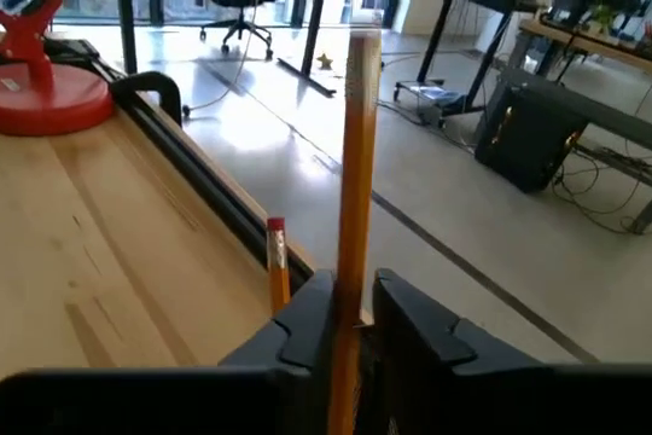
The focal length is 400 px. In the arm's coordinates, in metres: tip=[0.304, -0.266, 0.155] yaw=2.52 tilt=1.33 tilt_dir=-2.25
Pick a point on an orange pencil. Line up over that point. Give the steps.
Orange pencil: at (353, 169)
Where the gripper would land: (360, 285)
Gap right in the picture ≈ -0.010 m
Gap up in the picture ≈ 0.005 m
Picture right, in the arm's axes = (cos(yaw), sin(yaw)) = (cos(2.52), sin(2.52)) = (-0.813, 0.582)
Picture up, in the arm's axes = (-sin(yaw), cos(yaw)) = (-0.582, -0.813)
Move = gap right × picture right + gap up × picture up = -0.010 × (-0.813, 0.582) + 0.005 × (-0.582, -0.813) = (0.005, -0.010) m
Target = tip + move = (0.304, -0.266) + (0.005, -0.010) = (0.309, -0.276) m
Distance to move = √(0.005² + (-0.010)²) = 0.011 m
Lined up before moving (within 0.02 m)? 0.011 < 0.02, so yes
